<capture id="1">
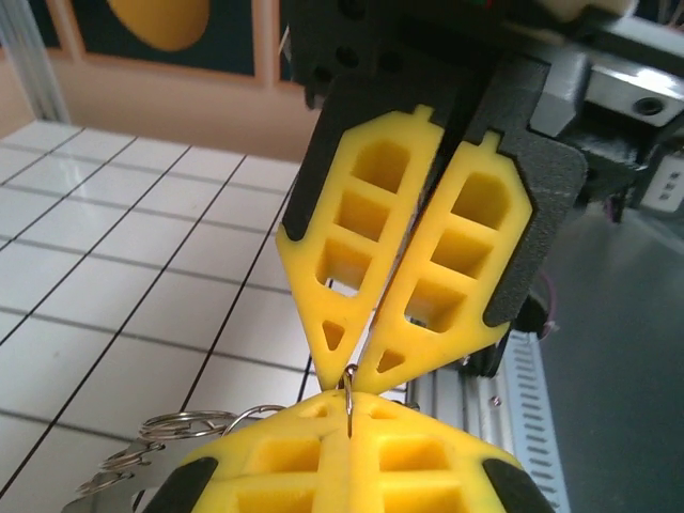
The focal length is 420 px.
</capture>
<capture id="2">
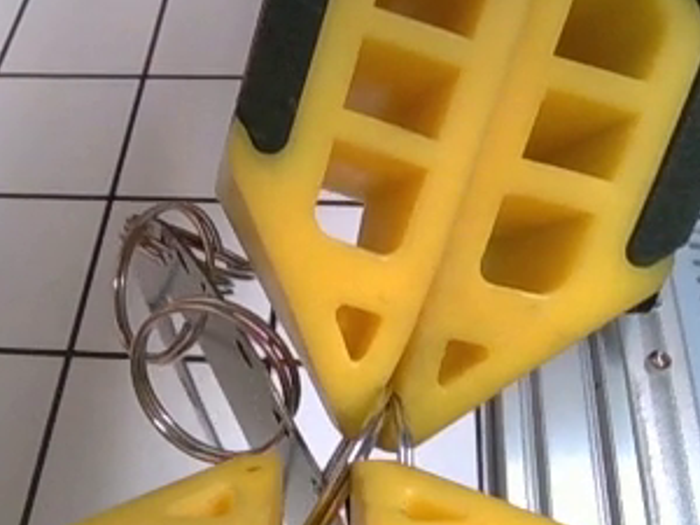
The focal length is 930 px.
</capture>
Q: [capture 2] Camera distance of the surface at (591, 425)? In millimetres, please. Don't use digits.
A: four hundred thirty-five millimetres
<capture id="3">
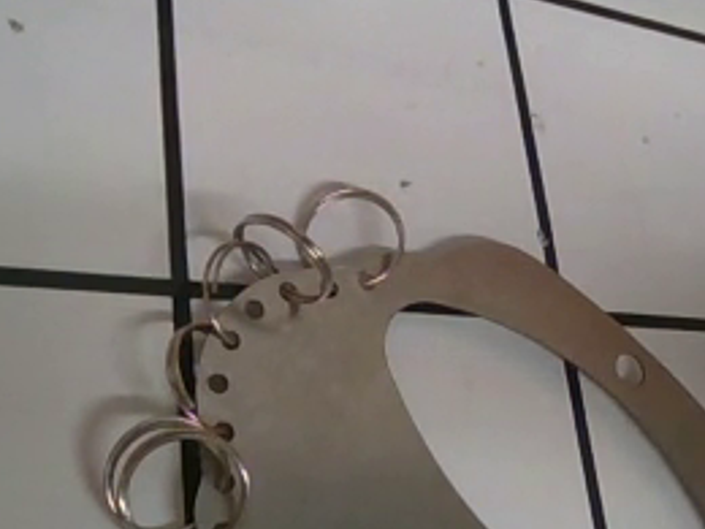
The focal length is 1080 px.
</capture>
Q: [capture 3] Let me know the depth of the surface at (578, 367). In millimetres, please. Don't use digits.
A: two hundred sixty-three millimetres
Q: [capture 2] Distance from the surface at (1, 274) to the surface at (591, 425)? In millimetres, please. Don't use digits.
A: three hundred eight millimetres
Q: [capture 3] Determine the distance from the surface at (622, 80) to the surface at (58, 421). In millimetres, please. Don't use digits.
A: one hundred ninety-five millimetres
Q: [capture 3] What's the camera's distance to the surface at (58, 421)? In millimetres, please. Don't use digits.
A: two hundred two millimetres
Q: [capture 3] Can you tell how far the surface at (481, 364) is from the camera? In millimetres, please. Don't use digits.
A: two hundred fifty-two millimetres
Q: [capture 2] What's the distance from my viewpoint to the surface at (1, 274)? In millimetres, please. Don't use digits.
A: four hundred eighty-seven millimetres
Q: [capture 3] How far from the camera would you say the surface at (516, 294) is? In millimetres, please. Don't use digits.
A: two hundred sixty-two millimetres
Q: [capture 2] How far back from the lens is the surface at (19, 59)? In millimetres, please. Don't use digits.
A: five hundred eighty-six millimetres
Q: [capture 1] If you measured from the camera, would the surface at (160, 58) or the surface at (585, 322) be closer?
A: the surface at (585, 322)
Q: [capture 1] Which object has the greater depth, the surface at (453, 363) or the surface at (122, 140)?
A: the surface at (122, 140)
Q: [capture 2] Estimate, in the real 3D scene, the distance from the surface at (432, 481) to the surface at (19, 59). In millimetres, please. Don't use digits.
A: five hundred sixty-eight millimetres
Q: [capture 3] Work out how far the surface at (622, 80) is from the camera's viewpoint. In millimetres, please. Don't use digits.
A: three hundred sixteen millimetres
